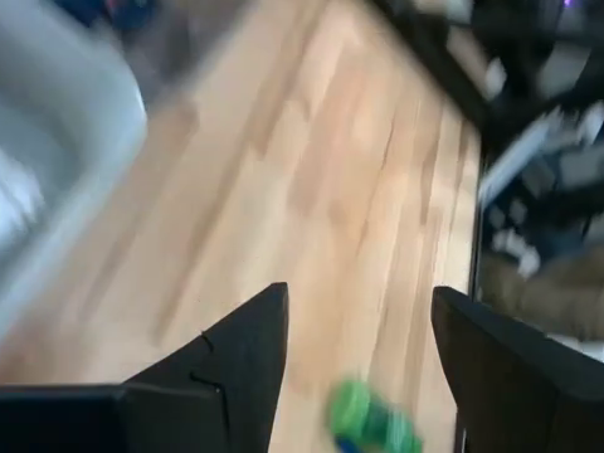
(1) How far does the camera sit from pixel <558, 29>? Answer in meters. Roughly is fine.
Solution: 0.48 m
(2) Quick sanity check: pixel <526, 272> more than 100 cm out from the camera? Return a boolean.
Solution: True
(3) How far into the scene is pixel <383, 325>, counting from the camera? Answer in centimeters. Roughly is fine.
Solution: 37 cm
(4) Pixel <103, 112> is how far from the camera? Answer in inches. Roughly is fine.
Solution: 8 in
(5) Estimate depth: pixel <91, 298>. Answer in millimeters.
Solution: 226 mm
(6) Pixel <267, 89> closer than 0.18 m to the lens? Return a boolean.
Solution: False
